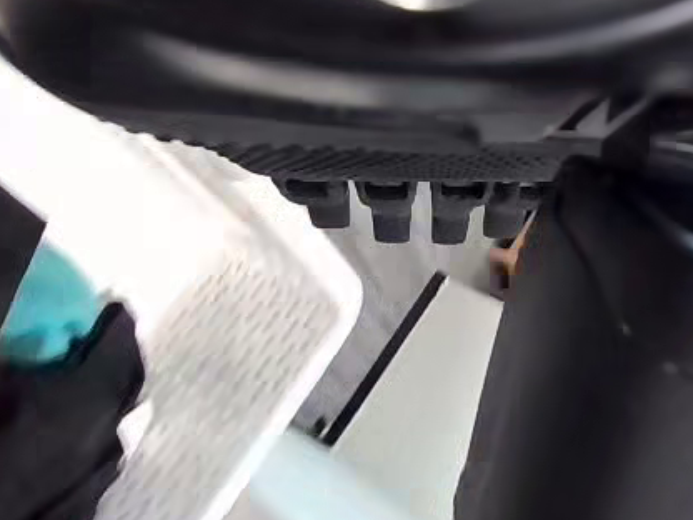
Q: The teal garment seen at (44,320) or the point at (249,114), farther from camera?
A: The teal garment seen at (44,320) is further.
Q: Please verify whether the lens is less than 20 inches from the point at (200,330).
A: Yes.
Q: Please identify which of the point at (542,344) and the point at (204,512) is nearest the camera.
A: Looks like the point at (542,344).
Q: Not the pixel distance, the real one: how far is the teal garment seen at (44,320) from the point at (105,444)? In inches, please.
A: Estimated: 3 inches.
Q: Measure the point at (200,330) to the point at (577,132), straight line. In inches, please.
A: Somewhere around 13 inches.
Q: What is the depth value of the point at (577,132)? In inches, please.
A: Its depth is about 2 inches.
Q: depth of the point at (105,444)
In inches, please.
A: Estimated at 12 inches.
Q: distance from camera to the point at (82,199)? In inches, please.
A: 12 inches, roughly.
